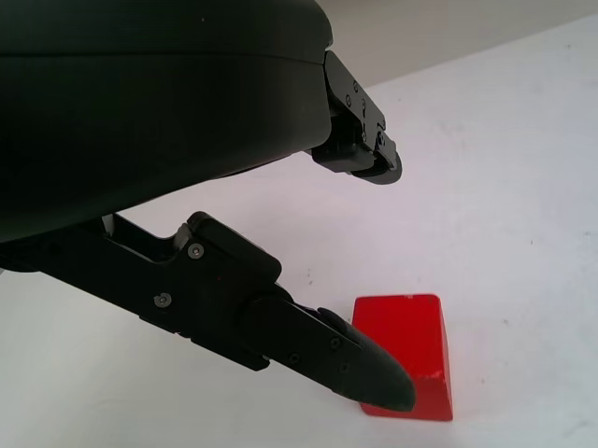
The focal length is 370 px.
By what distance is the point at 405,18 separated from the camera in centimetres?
45.5

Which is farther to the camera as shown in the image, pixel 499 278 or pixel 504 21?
pixel 504 21

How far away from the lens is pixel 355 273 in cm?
28.8

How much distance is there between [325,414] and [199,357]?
0.113 meters

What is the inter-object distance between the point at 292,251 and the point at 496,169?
19.5 centimetres

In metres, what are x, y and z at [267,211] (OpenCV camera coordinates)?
(-0.032, -0.010, 0.380)

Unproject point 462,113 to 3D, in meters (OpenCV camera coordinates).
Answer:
(0.183, -0.119, 0.404)

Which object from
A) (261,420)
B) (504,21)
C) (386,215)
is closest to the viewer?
(261,420)

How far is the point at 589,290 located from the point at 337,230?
0.599 feet

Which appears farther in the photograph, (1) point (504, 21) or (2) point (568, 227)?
(1) point (504, 21)

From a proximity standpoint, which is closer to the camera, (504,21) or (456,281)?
(456,281)

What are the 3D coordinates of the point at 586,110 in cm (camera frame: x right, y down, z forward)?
(26.8, -10.3, 33.8)

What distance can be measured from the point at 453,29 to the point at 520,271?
356 millimetres

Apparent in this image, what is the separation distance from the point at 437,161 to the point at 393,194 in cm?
6.1

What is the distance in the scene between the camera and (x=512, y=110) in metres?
0.378

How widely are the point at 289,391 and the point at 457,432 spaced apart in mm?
101

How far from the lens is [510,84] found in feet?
1.354

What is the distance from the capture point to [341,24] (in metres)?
0.461

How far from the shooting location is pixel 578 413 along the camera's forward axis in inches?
6.89

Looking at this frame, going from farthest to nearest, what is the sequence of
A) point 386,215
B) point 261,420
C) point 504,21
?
1. point 504,21
2. point 386,215
3. point 261,420

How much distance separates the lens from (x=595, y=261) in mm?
229

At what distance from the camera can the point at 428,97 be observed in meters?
0.451

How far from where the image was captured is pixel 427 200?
1.064ft
